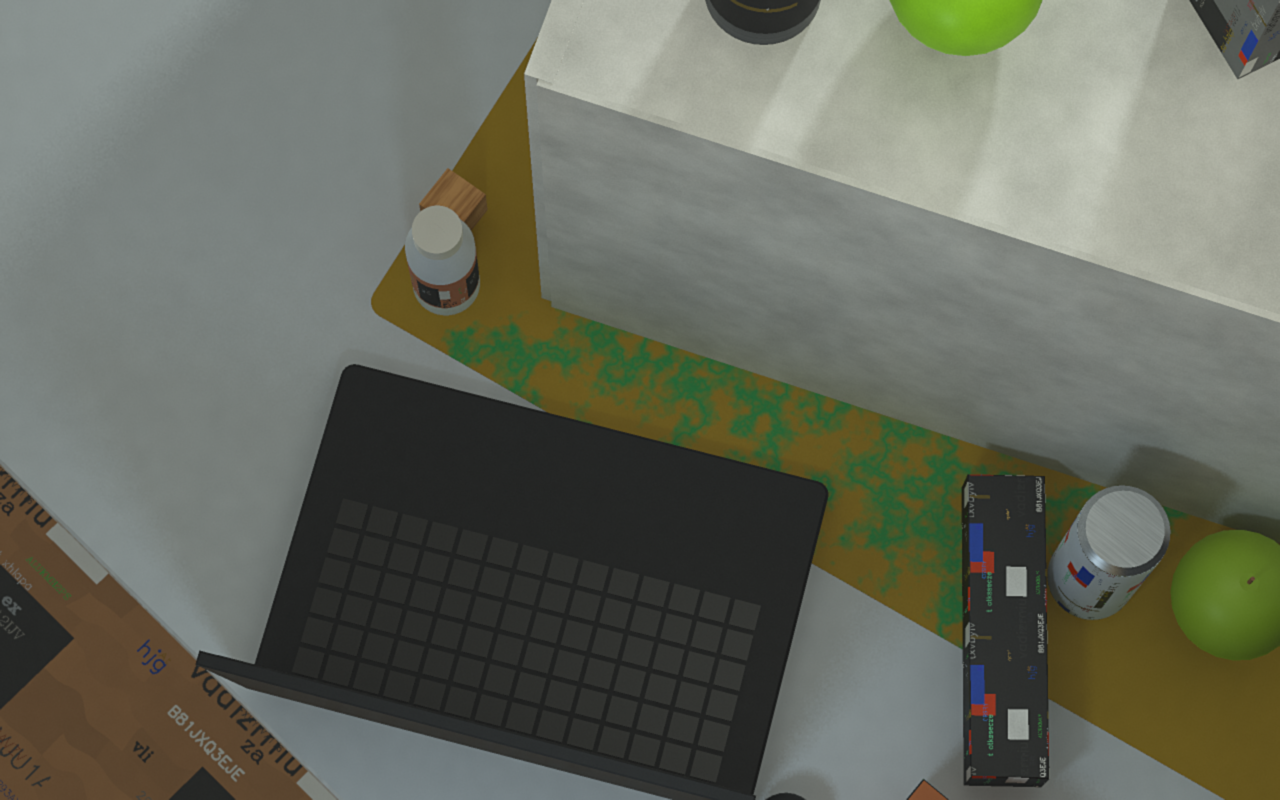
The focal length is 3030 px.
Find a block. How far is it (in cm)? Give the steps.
Location: (457, 198)
Edge pixels: (432, 188), (478, 220)
Size in the image = √((478 - 432)² + (220 - 188)²) = 56 px
True size ≈ 3.5 cm
Distance = focal length · true size / size in the image = 3030 · 3.5 / 56 = 189.4 cm
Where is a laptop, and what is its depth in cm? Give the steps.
Location: (540, 589)
Edge pixels: (296, 526), (789, 651)
Size in the image = √((789 - 296)² + (651 - 526)²) = 509 px
True size ≈ 30.9 cm
Distance = focal length · true size / size in the image = 3030 · 30.9 / 509 = 183.9 cm
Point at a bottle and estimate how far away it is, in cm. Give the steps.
Location: (442, 261)
Edge pixels: (408, 265), (476, 254)
Size in the image = √((476 - 408)² + (265 - 254)²) = 69 px
True size ≈ 4.1 cm
Distance = focal length · true size / size in the image = 3030 · 4.1 / 69 = 180.0 cm
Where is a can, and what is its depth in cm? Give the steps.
Location: (1108, 552)
Edge pixels: (1070, 528), (1145, 578)
Size in the image = √((1145 - 1070)² + (578 - 528)²) = 90 px
True size ≈ 5.1 cm
Distance = focal length · true size / size in the image = 3030 · 5.1 / 90 = 171.7 cm
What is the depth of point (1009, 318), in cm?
163.0
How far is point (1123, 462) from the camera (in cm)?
180.8
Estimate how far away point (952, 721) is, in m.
1.83
